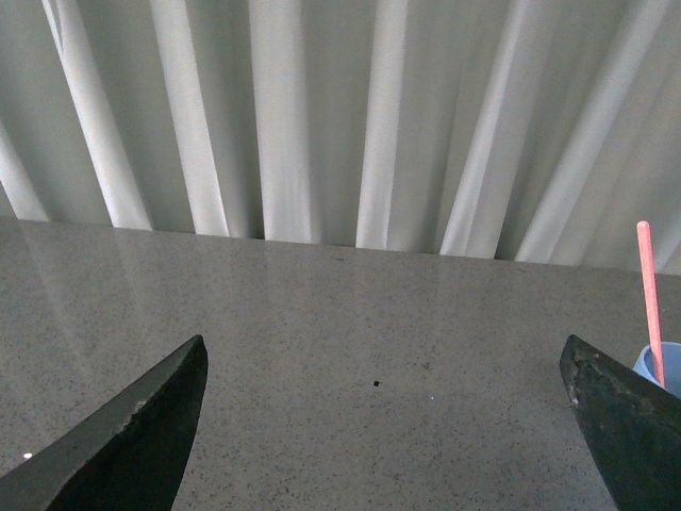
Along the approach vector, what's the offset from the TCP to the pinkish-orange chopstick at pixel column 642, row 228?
Estimated 18.0 centimetres.
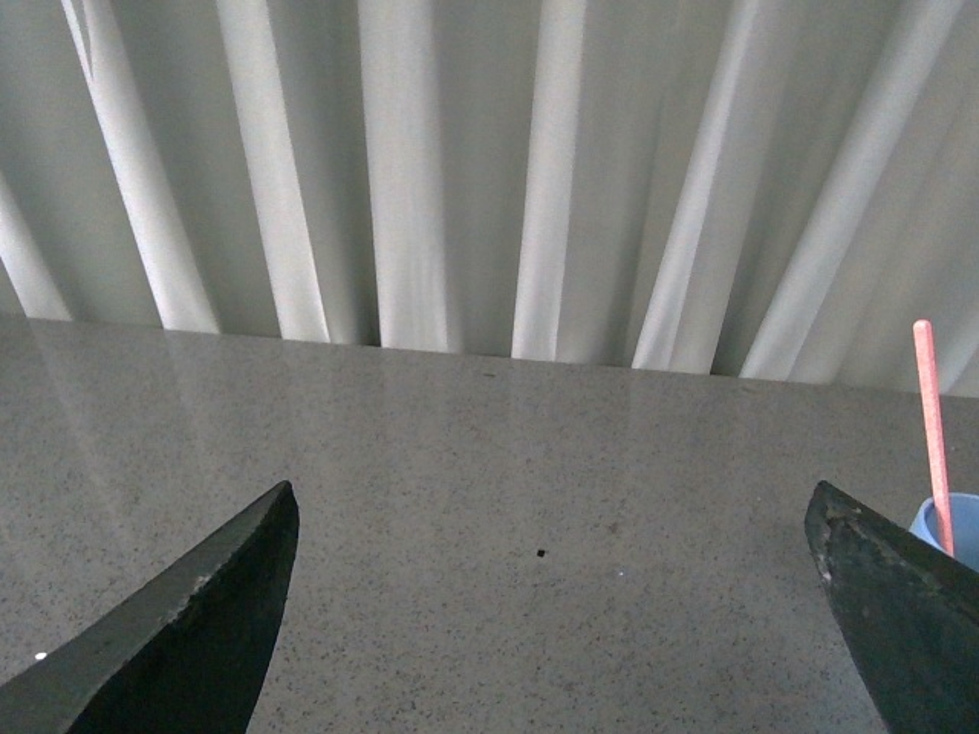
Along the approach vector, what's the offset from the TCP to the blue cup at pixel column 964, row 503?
Estimated 20.0 centimetres.
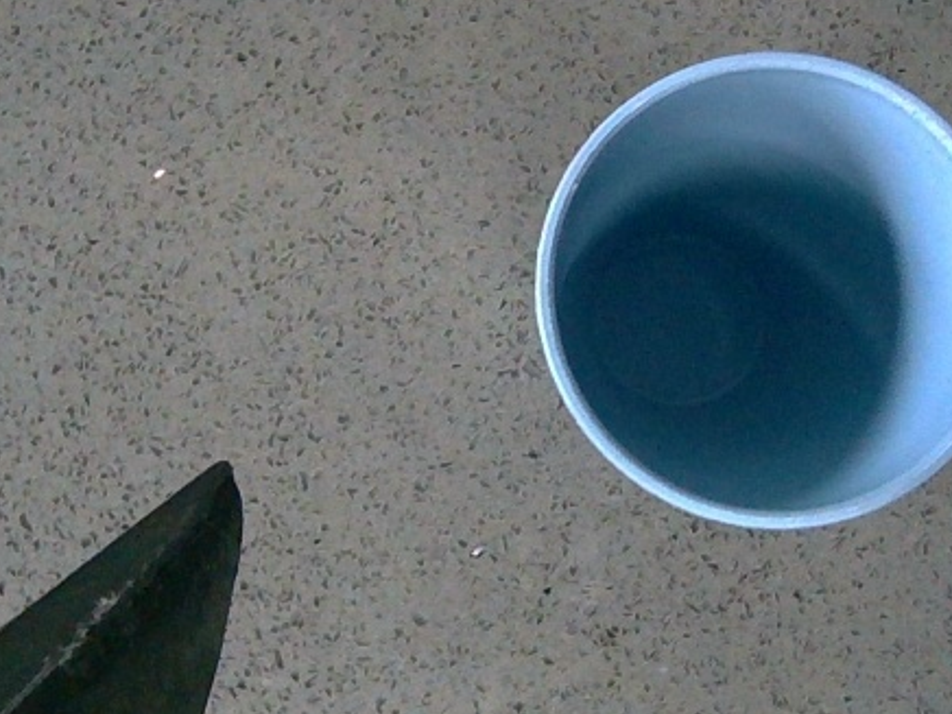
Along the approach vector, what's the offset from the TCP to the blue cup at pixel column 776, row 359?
Estimated 12.0 centimetres.
